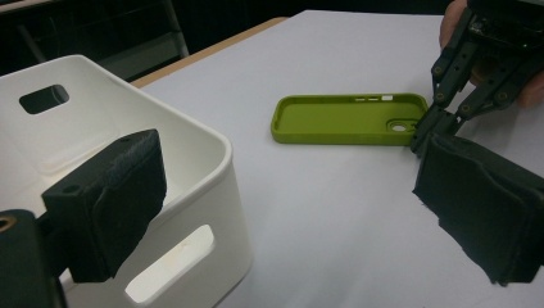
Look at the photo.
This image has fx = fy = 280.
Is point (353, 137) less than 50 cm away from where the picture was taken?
Yes.
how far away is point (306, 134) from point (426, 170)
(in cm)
18.6 cm.
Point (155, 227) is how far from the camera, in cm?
9.1 cm.
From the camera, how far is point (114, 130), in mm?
315 mm.
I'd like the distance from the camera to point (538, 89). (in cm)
18.9 cm.
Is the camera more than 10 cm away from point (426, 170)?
No.
